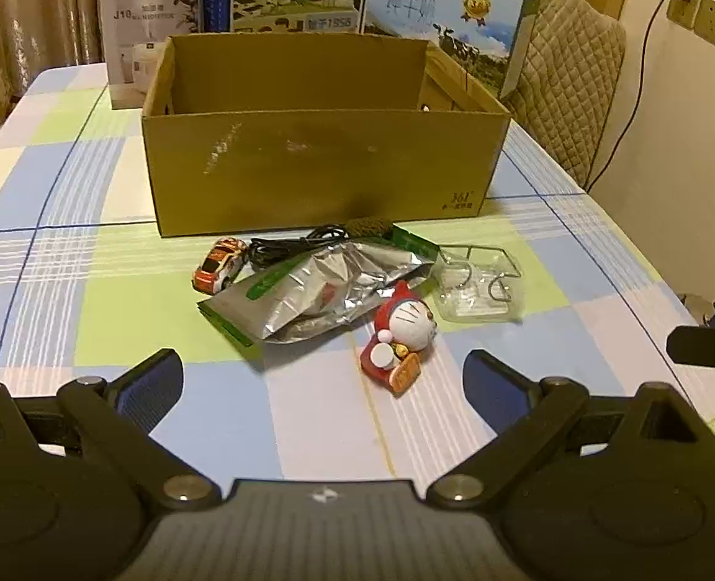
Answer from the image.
camera proximity the spot at pixel (311, 310) vs the spot at pixel (633, 324): The spot at pixel (311, 310)
the spot at pixel (124, 187) camera distance: 45 cm
est. distance the spot at pixel (124, 187) to the spot at pixel (212, 26): 27 cm
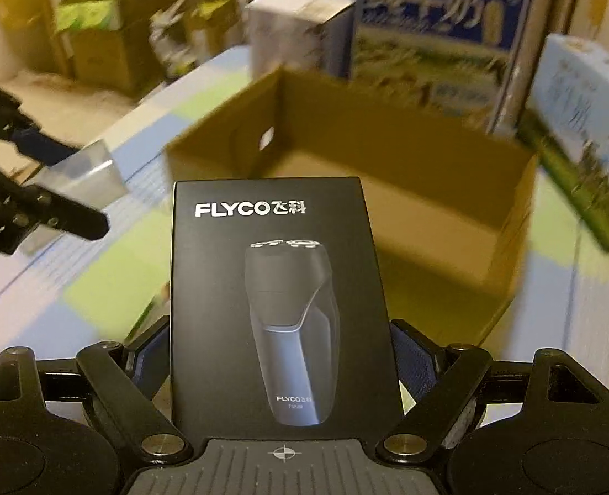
camera proximity the spot at pixel (194, 237) vs the spot at pixel (521, 239): The spot at pixel (194, 237)
the spot at pixel (313, 437) camera distance: 11 cm
est. distance the spot at pixel (521, 239) to the spot at pixel (118, 111): 119 cm
